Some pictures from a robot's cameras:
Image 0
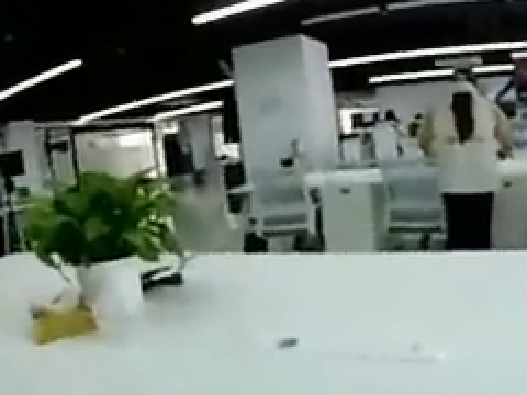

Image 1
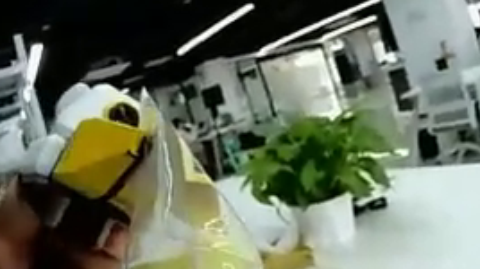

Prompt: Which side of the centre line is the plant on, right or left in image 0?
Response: left

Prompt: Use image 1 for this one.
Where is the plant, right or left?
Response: right

